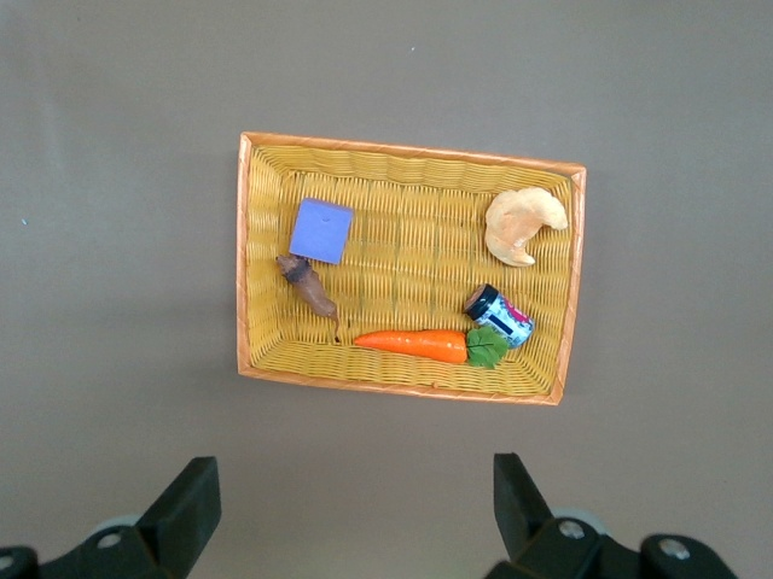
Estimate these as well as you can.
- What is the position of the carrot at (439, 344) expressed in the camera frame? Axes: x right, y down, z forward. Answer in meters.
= 0.062, 0.066, 0.584
